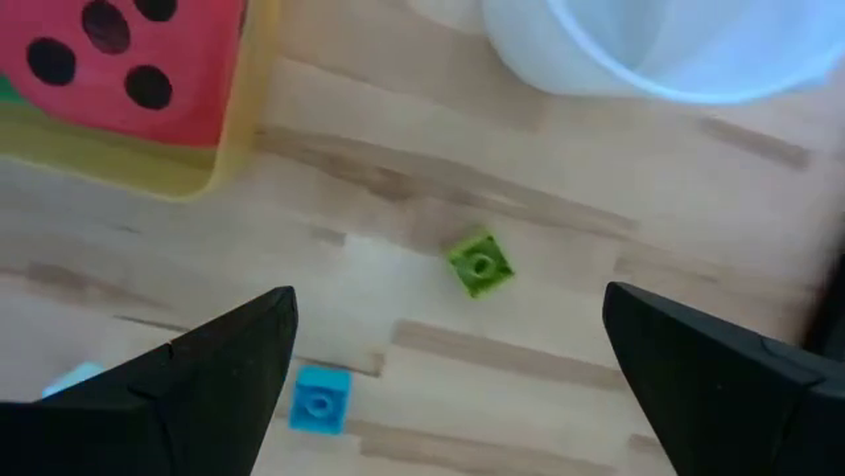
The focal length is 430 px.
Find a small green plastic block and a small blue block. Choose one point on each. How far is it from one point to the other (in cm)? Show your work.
Small green plastic block: at (478, 262), depth ≈ 25.5 cm
Small blue block: at (318, 398), depth ≈ 25.7 cm
Gap across the image ≈ 12.5 cm
Depth gap = 25.7 - 25.5 = 0.2 cm
Total distance = √(gap across the image² + depth gap²) = √(12.5² + 0.2²) = 12.5 cm
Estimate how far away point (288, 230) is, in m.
0.260
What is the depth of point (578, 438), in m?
0.300
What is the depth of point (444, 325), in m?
0.279
